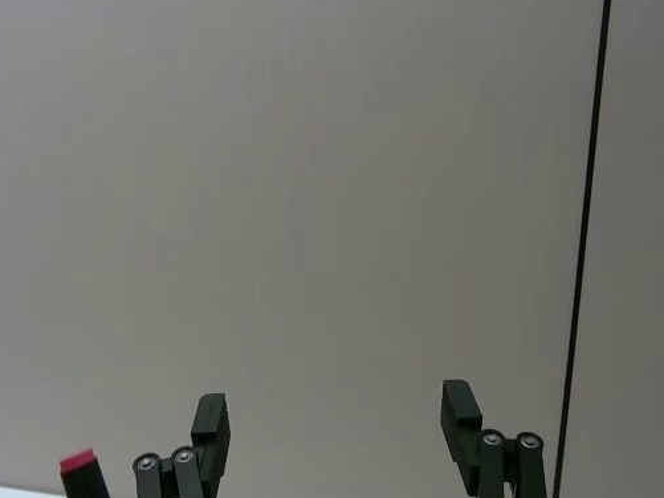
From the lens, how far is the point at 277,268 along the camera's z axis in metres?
0.357

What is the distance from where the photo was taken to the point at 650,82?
29.7 centimetres

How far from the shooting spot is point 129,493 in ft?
1.356

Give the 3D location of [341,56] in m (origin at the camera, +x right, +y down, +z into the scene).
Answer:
(0.006, -0.120, 0.325)

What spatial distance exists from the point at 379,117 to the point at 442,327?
0.465 ft

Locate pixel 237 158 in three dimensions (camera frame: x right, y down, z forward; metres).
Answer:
(-0.063, -0.061, 0.348)

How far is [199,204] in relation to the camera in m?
0.359

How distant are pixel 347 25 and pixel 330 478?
1.020 feet

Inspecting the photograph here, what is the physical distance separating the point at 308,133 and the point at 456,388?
220 mm

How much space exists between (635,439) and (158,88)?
0.387 metres

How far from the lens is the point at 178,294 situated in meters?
0.374

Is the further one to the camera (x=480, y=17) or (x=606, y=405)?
(x=606, y=405)

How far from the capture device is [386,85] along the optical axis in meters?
0.323

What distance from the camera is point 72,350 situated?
1.305 ft

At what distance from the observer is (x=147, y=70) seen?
0.348m

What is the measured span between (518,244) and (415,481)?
18.1 cm

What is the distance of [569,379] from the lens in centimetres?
33.5

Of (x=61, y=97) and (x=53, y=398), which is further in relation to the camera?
(x=53, y=398)

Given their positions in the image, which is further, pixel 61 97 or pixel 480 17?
pixel 61 97

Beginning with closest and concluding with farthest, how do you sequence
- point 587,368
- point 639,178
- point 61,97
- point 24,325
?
point 639,178 → point 587,368 → point 61,97 → point 24,325

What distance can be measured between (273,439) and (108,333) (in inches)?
5.82

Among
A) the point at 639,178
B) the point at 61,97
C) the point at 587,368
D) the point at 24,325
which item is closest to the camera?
the point at 639,178

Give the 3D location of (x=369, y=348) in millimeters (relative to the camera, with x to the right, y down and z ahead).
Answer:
(25, 68, 355)
